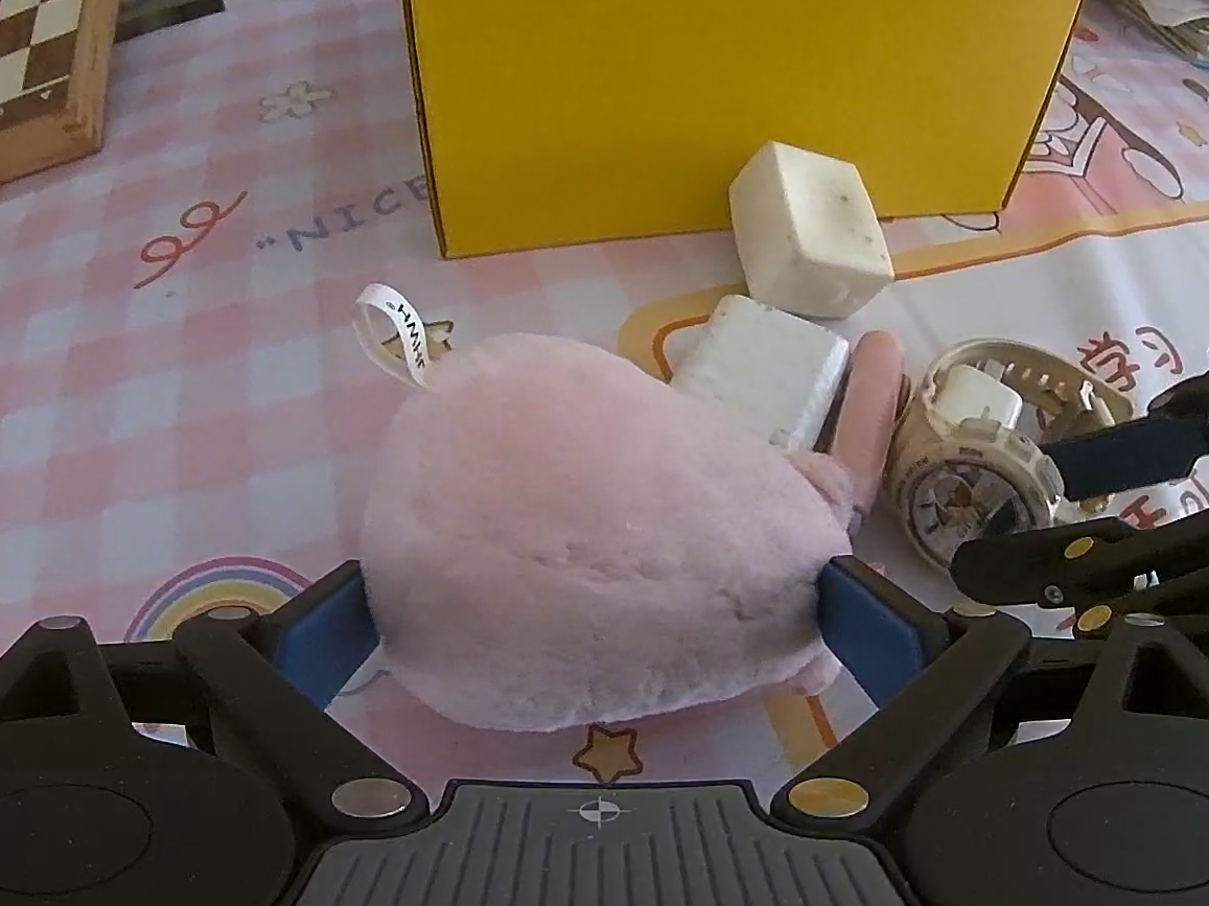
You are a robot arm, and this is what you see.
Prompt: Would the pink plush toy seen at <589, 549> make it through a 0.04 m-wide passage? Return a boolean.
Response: False

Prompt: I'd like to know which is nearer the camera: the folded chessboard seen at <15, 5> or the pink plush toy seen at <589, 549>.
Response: The pink plush toy.

